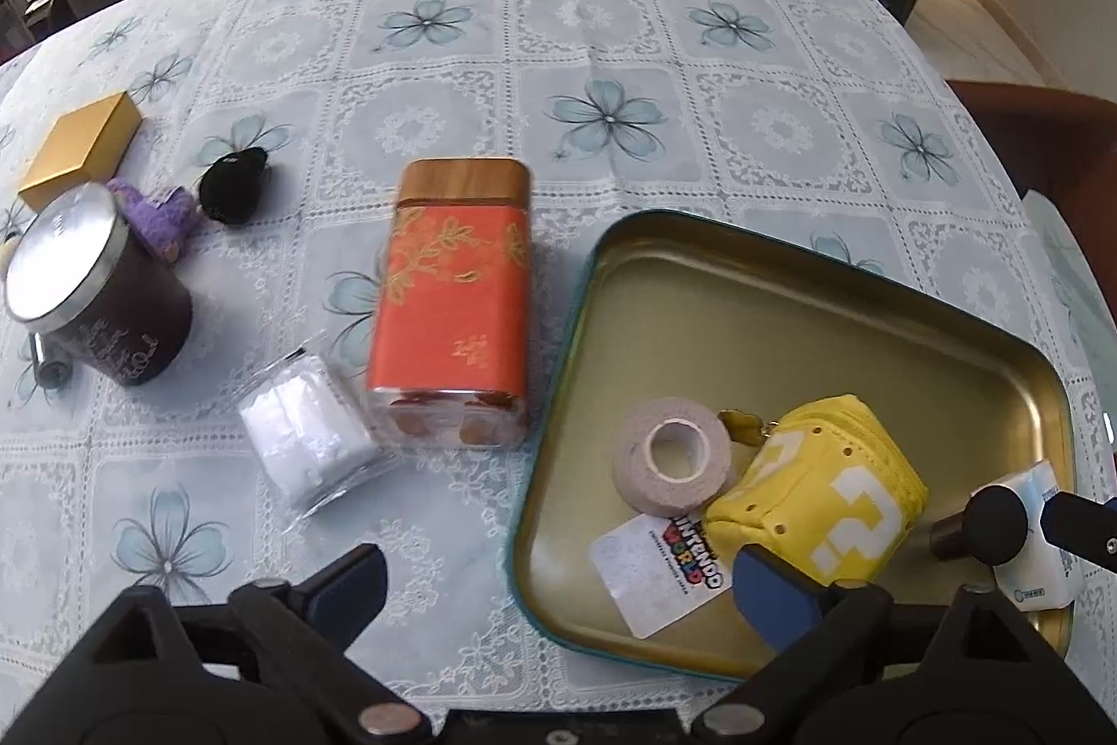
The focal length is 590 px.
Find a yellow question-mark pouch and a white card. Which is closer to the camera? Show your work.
Yellow question-mark pouch: at (826, 498), depth ≈ 19.5 cm
White card: at (653, 569), depth ≈ 24.8 cm
Depths: 19.5 < 24.8
Closer: yellow question-mark pouch
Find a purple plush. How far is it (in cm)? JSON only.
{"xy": [162, 215], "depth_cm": 27.5}
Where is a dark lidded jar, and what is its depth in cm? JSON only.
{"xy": [100, 294], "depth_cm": 19.9}
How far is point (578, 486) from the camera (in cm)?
25.9
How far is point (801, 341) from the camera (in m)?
0.288
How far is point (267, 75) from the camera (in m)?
0.353
